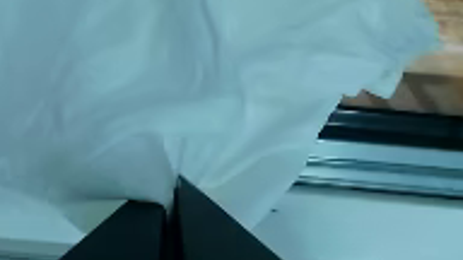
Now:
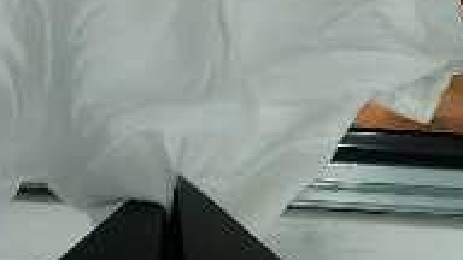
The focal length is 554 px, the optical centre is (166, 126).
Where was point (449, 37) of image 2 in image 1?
[410, 18]
